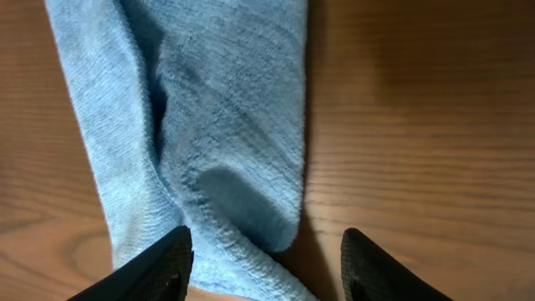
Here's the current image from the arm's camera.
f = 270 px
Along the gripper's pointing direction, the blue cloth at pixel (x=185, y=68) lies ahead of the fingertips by 78 millimeters.
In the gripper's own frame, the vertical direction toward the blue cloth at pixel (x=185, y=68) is up.
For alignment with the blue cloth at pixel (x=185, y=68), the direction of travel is left.
